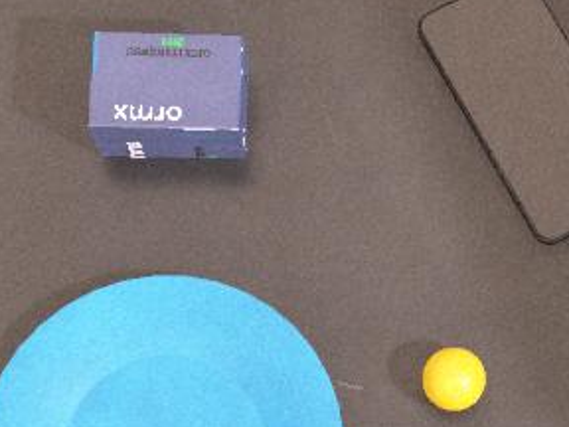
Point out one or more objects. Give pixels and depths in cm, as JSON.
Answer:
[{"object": "phone", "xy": [534, 107], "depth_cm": 99.8}, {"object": "ball", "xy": [453, 378], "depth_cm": 93.1}]

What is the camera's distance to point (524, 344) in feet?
3.176

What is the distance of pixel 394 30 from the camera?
1.024 m

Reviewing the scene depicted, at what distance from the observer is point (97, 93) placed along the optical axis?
966 millimetres

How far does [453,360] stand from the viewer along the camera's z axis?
0.935 meters

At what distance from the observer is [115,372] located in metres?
0.971

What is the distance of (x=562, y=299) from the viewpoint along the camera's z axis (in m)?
0.974
